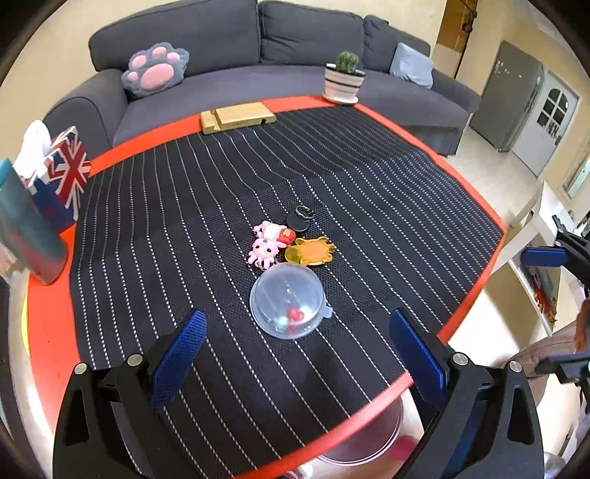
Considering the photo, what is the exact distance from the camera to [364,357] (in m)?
0.160

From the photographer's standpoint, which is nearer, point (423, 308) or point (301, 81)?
point (423, 308)

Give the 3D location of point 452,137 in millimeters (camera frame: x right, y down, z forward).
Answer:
(1126, -817, 1213)

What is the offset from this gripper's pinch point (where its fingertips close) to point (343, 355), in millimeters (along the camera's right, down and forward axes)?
(36, 48, 30)

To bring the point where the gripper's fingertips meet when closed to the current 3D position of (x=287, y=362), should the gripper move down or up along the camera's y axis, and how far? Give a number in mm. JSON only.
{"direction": "down", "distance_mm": 49}

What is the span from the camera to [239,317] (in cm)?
17.0

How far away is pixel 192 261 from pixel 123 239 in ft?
0.310

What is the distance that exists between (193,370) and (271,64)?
1229 millimetres

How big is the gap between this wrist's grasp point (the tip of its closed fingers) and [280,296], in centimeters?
3.5

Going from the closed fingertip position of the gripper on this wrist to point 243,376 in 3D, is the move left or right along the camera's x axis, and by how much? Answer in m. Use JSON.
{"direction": "left", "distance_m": 0.039}

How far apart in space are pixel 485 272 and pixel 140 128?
30.34 inches

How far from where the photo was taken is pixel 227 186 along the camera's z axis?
24.9 centimetres

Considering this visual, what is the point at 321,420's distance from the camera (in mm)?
130

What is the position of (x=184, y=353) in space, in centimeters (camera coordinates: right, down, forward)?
(-4.9, 4.5, 8.3)

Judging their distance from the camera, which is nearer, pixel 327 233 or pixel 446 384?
pixel 446 384

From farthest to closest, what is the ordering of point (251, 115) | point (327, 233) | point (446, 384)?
point (251, 115) > point (327, 233) > point (446, 384)

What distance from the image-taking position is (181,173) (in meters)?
0.260

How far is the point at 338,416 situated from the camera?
0.434 feet

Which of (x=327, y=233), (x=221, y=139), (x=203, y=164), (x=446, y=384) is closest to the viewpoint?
(x=446, y=384)

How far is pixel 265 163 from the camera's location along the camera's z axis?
27.9 cm

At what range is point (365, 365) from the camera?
0.512 feet

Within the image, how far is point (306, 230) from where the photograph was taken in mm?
219

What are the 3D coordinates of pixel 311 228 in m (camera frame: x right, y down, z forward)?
(0.015, -0.021, 0.228)

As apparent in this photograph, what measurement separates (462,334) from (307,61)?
1.408 metres

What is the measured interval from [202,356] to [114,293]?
111 millimetres

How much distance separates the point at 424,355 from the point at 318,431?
0.358 feet

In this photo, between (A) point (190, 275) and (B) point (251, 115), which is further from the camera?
(B) point (251, 115)
